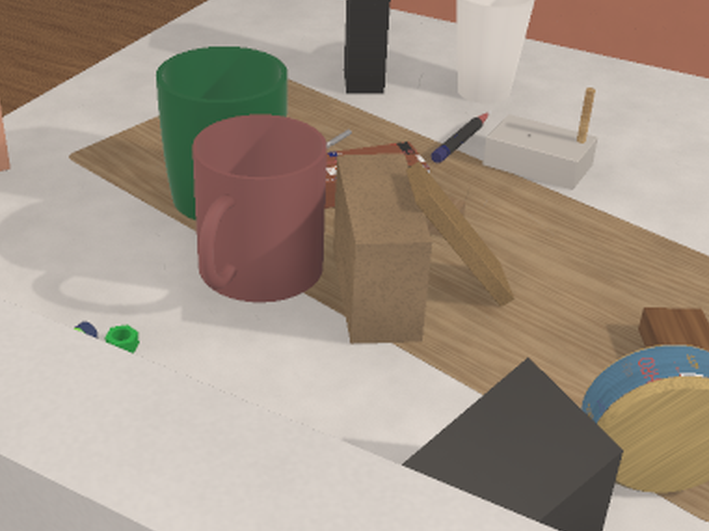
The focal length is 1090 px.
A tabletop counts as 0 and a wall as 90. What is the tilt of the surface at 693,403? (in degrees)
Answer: Roughly 90 deg.
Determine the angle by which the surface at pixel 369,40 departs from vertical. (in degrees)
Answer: Roughly 0 deg.
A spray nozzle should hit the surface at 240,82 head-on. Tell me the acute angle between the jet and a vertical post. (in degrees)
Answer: Roughly 89 deg.
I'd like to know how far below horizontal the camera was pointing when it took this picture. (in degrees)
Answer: Roughly 35 deg.
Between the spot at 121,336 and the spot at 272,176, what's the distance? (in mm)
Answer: Roughly 170 millimetres.
